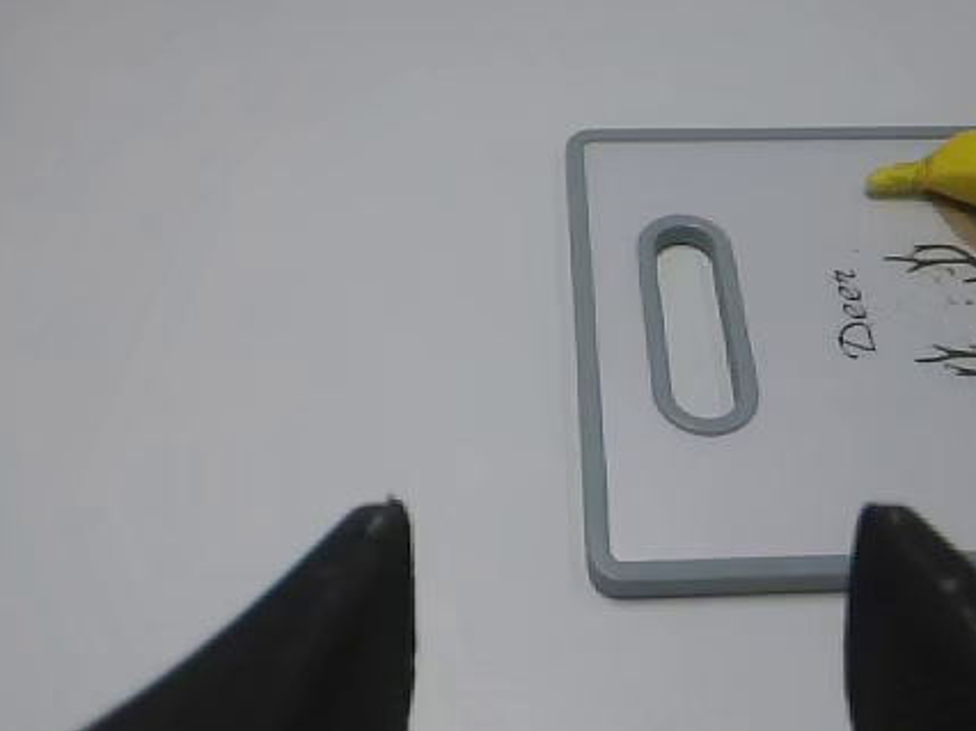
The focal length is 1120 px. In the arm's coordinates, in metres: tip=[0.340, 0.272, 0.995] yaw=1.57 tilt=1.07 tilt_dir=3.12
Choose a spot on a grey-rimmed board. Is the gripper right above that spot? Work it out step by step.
Grey-rimmed board: at (743, 507)
Going straight down, the gripper lands: below the picture
Error right in the picture ≈ 0.056 m
Error up in the picture ≈ 0.148 m
Picture right, in the arm's axes = (cos(yaw), sin(yaw)) = (cos(1.57), sin(1.57)) = (0.001, 1.000)
Picture up, in the arm's axes = (-sin(yaw), cos(yaw)) = (-1.000, 0.001)
Move = error right · picture right + error up · picture up = 0.056 · (0.001, 1.000) + 0.148 · (-1.000, 0.001) = (-0.148, 0.056) m
New position = tip + move = (0.340, 0.272) + (-0.148, 0.056) = (0.192, 0.328) m
Length of the move = √((-0.148)² + 0.056²) = 0.158 m
Lined up (within 0.02 m)? 0.158 ≥ 0.02, so no
